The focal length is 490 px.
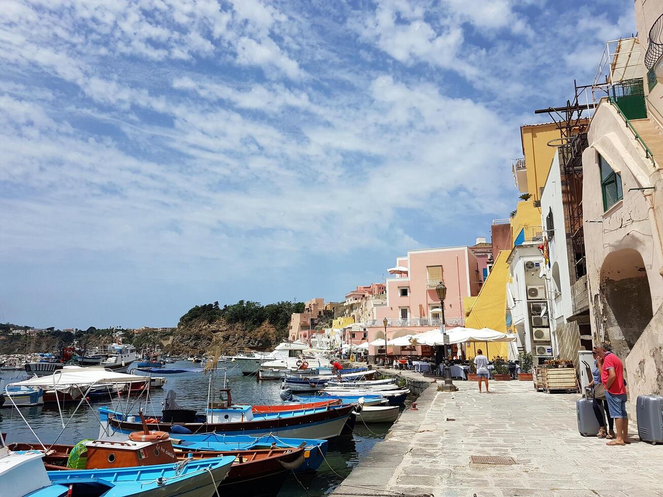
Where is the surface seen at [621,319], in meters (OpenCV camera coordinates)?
(6.72, 1.64, 11.39)

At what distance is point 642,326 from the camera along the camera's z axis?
37.0 ft

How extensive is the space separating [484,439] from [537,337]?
16661 mm

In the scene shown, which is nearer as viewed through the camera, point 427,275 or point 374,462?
point 374,462

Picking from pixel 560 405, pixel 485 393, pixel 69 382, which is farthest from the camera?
pixel 485 393

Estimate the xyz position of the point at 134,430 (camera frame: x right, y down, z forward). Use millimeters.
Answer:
(-5265, 4866, 13094)

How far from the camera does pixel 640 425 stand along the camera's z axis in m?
7.67

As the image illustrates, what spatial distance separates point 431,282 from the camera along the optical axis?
157ft

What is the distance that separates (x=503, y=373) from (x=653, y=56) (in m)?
16.4

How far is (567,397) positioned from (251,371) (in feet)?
142

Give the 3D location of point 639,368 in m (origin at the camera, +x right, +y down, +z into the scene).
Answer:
(5.65, 2.20, 9.00)

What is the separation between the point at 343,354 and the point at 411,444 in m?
52.6

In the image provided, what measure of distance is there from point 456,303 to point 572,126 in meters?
29.6

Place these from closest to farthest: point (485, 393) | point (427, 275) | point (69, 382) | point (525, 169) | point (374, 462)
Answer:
1. point (374, 462)
2. point (69, 382)
3. point (485, 393)
4. point (525, 169)
5. point (427, 275)

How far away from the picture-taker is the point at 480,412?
1233 cm

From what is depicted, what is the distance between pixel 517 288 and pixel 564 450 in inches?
777

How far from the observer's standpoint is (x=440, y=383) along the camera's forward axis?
69.0 feet

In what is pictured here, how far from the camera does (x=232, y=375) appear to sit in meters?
56.5

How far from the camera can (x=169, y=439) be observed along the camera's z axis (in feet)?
30.0

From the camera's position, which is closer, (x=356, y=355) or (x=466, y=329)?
(x=466, y=329)

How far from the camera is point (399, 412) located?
20.5 m

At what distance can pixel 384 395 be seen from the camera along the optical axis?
1969cm
